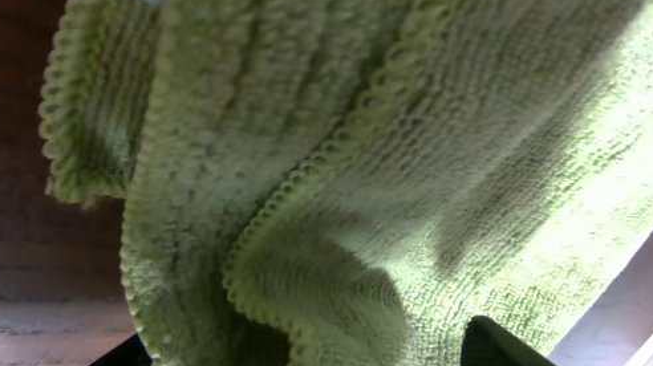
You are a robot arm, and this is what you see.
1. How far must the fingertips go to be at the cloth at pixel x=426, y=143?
Estimated at 0.048 m.
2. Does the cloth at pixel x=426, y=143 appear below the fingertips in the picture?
No.
